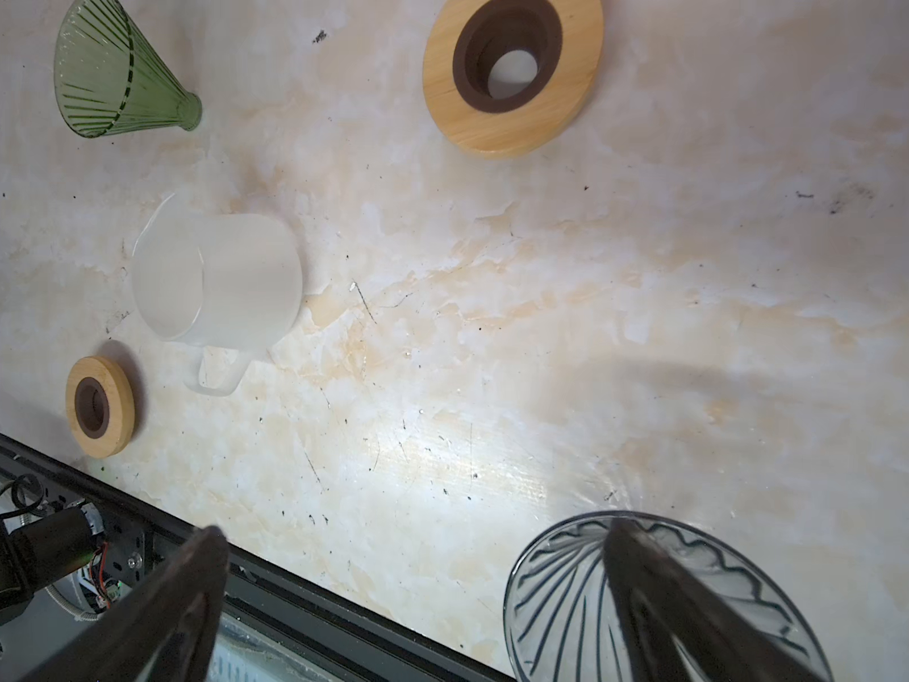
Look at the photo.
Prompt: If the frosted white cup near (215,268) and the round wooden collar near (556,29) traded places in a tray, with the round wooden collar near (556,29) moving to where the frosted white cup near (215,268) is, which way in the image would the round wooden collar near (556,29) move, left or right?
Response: left

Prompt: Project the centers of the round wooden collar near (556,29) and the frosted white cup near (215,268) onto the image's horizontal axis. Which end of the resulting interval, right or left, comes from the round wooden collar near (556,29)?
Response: right

